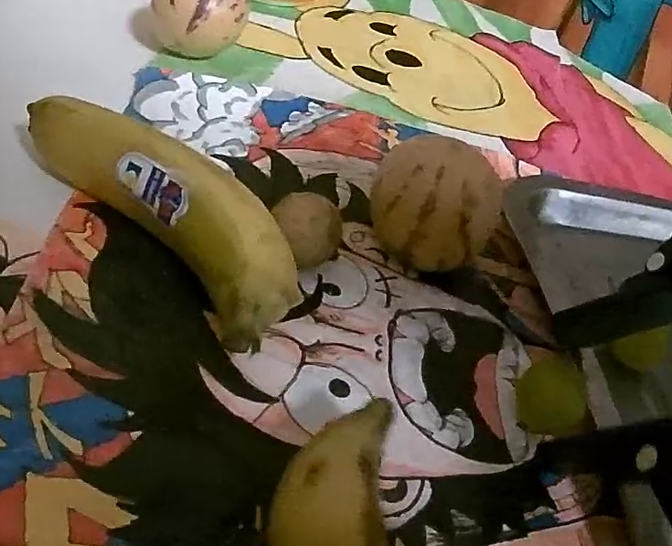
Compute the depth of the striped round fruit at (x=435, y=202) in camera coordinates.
243 millimetres

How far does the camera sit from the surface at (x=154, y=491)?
167 millimetres

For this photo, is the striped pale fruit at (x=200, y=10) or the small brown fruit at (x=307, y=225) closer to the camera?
The small brown fruit

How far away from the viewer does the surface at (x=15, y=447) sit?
162 millimetres

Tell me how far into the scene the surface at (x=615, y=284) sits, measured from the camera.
296 millimetres

